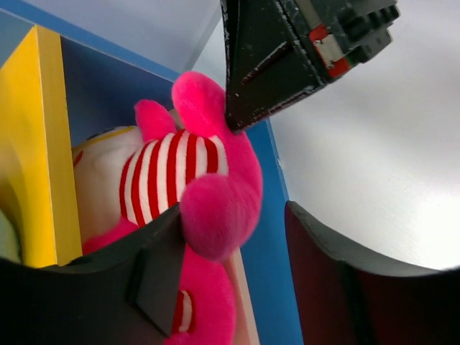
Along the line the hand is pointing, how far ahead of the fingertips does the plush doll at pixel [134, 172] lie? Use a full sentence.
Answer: The fingertips would come level with the plush doll at pixel [134, 172] after a forward move of 3.1 cm.
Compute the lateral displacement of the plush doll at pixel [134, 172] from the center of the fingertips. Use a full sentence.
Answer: Lining my fingers up with the plush doll at pixel [134, 172] takes a sideways move of 6.3 cm to the left.
